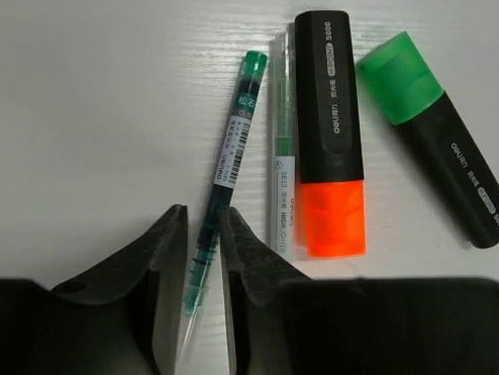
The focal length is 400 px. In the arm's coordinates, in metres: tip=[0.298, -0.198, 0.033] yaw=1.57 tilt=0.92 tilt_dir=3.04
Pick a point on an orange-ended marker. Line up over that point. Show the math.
Orange-ended marker: pixel (327, 134)
Going straight down, the gripper lands at: (197, 209)
Offset right in the picture ≈ 0.053 m
Offset up in the picture ≈ 0.031 m
Picture right, in the arm's axes = (cos(yaw), sin(yaw)) = (cos(1.57), sin(1.57)) = (0.001, 1.000)
Picture up, in the arm's axes = (-sin(yaw), cos(yaw)) = (-1.000, 0.001)
Move = offset right * picture right + offset up * picture up = 0.053 * (0.001, 1.000) + 0.031 * (-1.000, 0.001) = (-0.031, 0.053) m
New position = tip + move = (0.298, -0.198) + (-0.031, 0.053) = (0.267, -0.145) m
Length of the move = sqrt((-0.031)^2 + 0.053^2) = 0.061 m
Lined up before moving (within 0.02 m)? 0.061 >= 0.02, so no
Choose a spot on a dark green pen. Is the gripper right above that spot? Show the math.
Dark green pen: pixel (234, 139)
Going straight down, the gripper lands at: (197, 209)
Offset right in the picture ≈ 0.015 m
Offset up in the picture ≈ 0.030 m
Picture right, in the arm's axes = (cos(yaw), sin(yaw)) = (cos(1.57), sin(1.57)) = (0.001, 1.000)
Picture up, in the arm's axes = (-sin(yaw), cos(yaw)) = (-1.000, 0.001)
Move = offset right * picture right + offset up * picture up = 0.015 * (0.001, 1.000) + 0.030 * (-1.000, 0.001) = (-0.030, 0.015) m
New position = tip + move = (0.298, -0.198) + (-0.030, 0.015) = (0.268, -0.183) m
Length of the move = sqrt((-0.030)^2 + 0.015^2) = 0.034 m
Lined up (within 0.02 m)? 0.034 >= 0.02, so no
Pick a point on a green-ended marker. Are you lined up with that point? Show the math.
Green-ended marker: pixel (441, 139)
Going straight down, the gripper lands at: (197, 209)
Offset right in the picture ≈ 0.105 m
Offset up in the picture ≈ 0.030 m
Picture right, in the arm's axes = (cos(yaw), sin(yaw)) = (cos(1.57), sin(1.57)) = (0.001, 1.000)
Picture up, in the arm's axes = (-sin(yaw), cos(yaw)) = (-1.000, 0.001)
Move = offset right * picture right + offset up * picture up = 0.105 * (0.001, 1.000) + 0.030 * (-1.000, 0.001) = (-0.030, 0.105) m
New position = tip + move = (0.298, -0.198) + (-0.030, 0.105) = (0.268, -0.093) m
Length of the move = sqrt((-0.030)^2 + 0.105^2) = 0.109 m
Lined up (within 0.02 m)? 0.109 >= 0.02, so no
